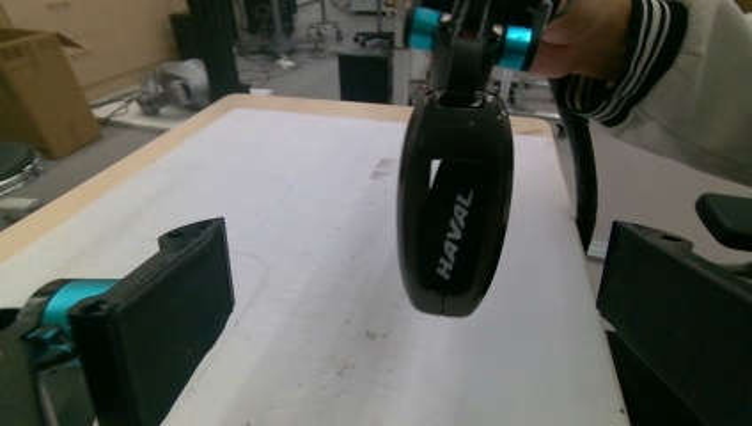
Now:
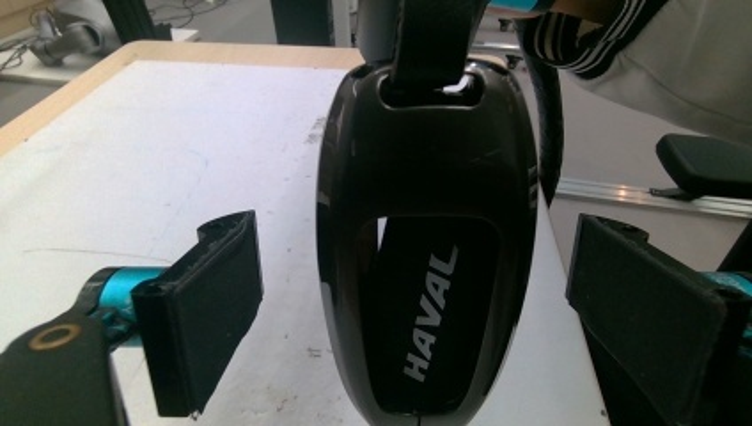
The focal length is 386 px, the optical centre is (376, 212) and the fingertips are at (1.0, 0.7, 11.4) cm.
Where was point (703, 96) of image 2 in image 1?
[712, 144]
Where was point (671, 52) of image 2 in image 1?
[677, 107]
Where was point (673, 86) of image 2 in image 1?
[682, 134]
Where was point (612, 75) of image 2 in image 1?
[631, 124]
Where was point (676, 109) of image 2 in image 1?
[688, 153]
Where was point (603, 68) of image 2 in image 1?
[622, 117]
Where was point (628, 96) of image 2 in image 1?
[647, 142]
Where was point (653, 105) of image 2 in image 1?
[670, 150]
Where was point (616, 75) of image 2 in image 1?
[634, 124]
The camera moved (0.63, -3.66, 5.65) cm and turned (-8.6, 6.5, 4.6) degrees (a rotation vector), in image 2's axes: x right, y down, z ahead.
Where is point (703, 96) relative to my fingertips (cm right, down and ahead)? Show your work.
In image 1: (712, 144)
Lens distortion: small
Corrected for the turn = (712, 144) rotated by (8.6, -6.5, -4.6) degrees = (645, 67)
Disparity in x = 645 - 703 = -58 px
Pixels from centre = 645 - 376 = 269 px
Depth = (focal length * move right - pixels from centre * move ahead) / disparity = (386 * 0.63 - 269 * 5.65) / (-58) = (243.18 - 1519.85) / (-58) = -1276.67 / (-58) = 22.0 cm
Right of the camera ~ 18.8 cm
Down from the camera ~ -6.7 cm
From the fingertips = (right, down, depth) - fingertips = (18.8, -6.7, 22.0) - (1.0, 0.7, 11.4) = (17.8, -7.4, 10.6) cm
Between the fingers? no
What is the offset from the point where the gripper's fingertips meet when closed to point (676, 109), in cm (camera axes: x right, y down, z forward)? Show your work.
In image 1: (688, 153)
Lens distortion: small
Corrected for the turn = (688, 153) rotated by (8.6, -6.5, -4.6) degrees = (624, 77)
Disparity in x = 624 - 676 = -52 px
Pixels from centre = 624 - 376 = 248 px
Depth = (focal length * move right - pixels from centre * move ahead) / disparity = (386 * 0.63 - 248 * 5.65) / (-52) = (243.18 - 1401.2) / (-52) = -1158.02 / (-52) = 22.3 cm
Right of the camera ~ 17.6 cm
Down from the camera ~ -6.1 cm
From the fingertips = (right, down, depth) - fingertips = (17.6, -6.1, 22.3) - (1.0, 0.7, 11.4) = (16.6, -6.8, 10.9) cm
Between the fingers? no
